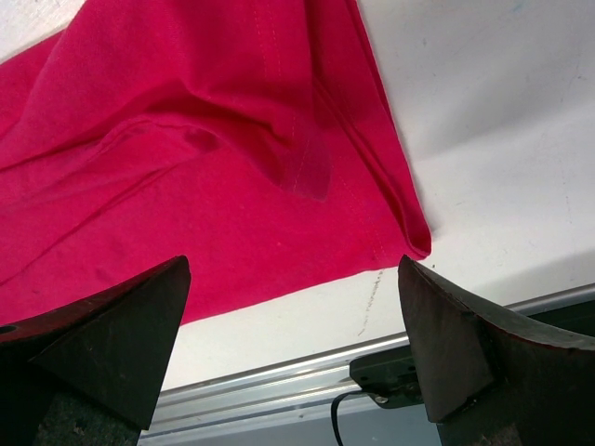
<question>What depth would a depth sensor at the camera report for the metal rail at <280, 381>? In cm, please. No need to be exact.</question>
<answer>33 centimeters</answer>
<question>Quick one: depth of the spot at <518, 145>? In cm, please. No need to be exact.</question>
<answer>17 centimeters</answer>
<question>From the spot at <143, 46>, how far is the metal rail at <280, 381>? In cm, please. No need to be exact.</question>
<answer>29 centimeters</answer>
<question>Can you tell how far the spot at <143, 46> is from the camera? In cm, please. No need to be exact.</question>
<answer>16 centimeters</answer>
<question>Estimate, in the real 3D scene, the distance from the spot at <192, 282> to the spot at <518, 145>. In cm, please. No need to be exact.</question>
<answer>21 centimeters</answer>
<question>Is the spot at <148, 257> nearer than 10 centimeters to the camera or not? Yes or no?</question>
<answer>No</answer>
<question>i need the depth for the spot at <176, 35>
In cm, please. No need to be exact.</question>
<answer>15 centimeters</answer>
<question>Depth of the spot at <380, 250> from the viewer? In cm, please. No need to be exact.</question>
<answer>22 centimeters</answer>
